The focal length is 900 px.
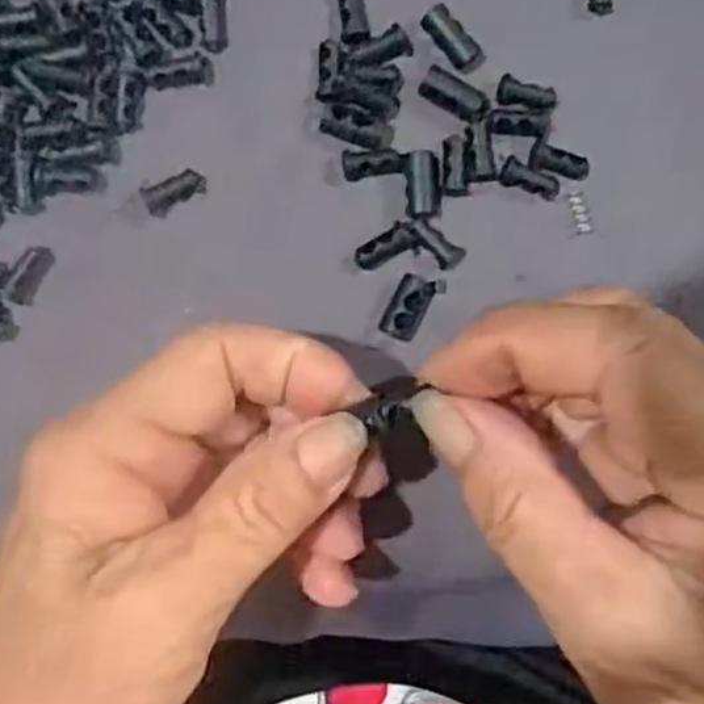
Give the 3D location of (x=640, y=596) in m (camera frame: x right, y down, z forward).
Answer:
(0.054, 0.046, 0.167)

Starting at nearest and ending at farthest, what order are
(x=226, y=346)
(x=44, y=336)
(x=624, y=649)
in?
1. (x=624, y=649)
2. (x=226, y=346)
3. (x=44, y=336)

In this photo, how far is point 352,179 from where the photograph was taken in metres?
0.256

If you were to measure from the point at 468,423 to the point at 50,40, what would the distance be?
16.0cm

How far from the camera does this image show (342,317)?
0.851 ft

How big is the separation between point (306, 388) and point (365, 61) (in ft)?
0.340

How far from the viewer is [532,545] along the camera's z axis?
0.573 feet

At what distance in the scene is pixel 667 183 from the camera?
262 millimetres

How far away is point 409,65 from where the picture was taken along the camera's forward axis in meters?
0.259

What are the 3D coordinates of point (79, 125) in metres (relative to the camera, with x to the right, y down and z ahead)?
(-0.076, -0.063, 0.248)

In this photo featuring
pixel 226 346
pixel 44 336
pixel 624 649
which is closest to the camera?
pixel 624 649

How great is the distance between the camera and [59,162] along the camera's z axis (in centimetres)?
24.8

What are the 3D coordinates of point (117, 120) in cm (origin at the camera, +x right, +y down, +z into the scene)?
(-6.5, -6.5, 25.0)

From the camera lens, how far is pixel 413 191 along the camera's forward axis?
0.830ft

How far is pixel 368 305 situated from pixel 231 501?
90mm

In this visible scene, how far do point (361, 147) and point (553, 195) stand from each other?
5.8cm

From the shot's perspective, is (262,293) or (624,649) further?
(262,293)

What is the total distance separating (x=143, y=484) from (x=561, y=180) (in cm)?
14.8

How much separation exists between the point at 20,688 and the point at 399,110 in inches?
6.99

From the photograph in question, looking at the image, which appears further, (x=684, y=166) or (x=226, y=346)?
(x=684, y=166)

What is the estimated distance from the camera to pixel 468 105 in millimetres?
253

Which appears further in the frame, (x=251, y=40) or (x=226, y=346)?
(x=251, y=40)

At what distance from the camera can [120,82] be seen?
0.815 ft
